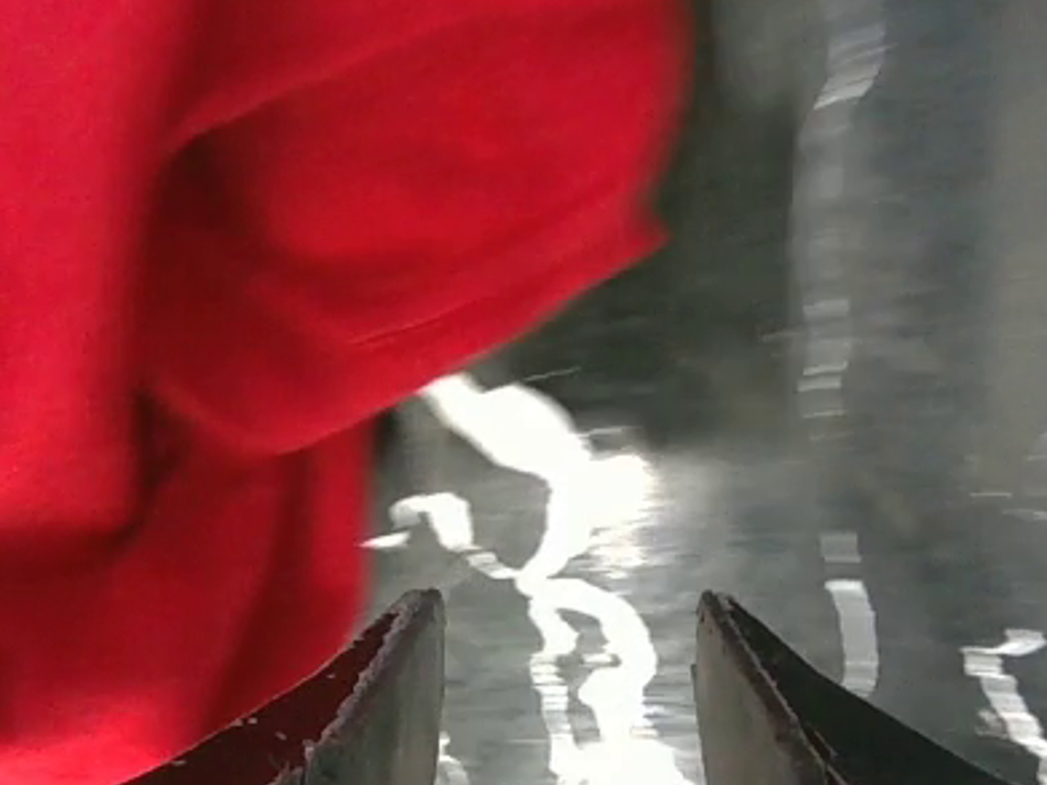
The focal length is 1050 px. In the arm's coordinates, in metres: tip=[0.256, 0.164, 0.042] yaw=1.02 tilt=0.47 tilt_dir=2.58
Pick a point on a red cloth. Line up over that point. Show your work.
Red cloth: pixel (135, 151)
Spot straight below the gripper: (567, 519)
Offset right in the image: about -0.041 m
Offset up in the image: about 0.066 m
Image right, in the arm's axes = (cos(yaw), sin(yaw)) = (cos(1.02), sin(1.02)) = (0.523, 0.852)
Image up, in the arm's axes = (-sin(yaw), cos(yaw)) = (-0.852, 0.523)
Move = offset right * image right + offset up * image up = -0.041 * (0.523, 0.852) + 0.066 * (-0.852, 0.523) = (-0.078, 0.000) m
Target = tip + move = (0.256, 0.164) + (-0.078, 0.000) = (0.178, 0.164) m
Distance to move = sqrt((-0.078)^2 + 0.000^2) = 0.078 m
Lined up already (within 0.02 m)? 0.078 >= 0.02, so no
